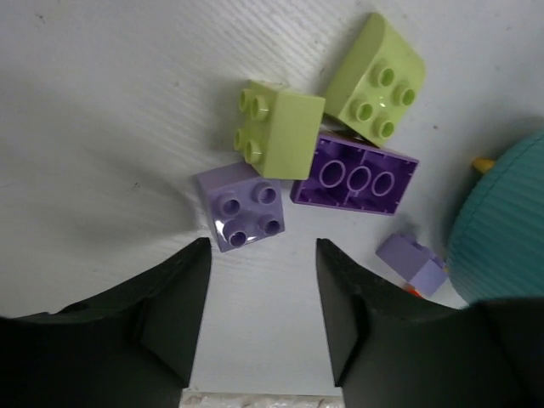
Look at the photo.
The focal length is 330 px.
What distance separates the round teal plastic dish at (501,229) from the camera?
18.9 cm
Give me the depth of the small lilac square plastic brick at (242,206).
13.6 cm
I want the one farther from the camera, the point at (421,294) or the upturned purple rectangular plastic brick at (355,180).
The point at (421,294)
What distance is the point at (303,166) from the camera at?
12.7 cm
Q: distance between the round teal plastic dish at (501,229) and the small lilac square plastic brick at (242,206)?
15.4 cm
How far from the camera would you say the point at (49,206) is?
12.7 cm
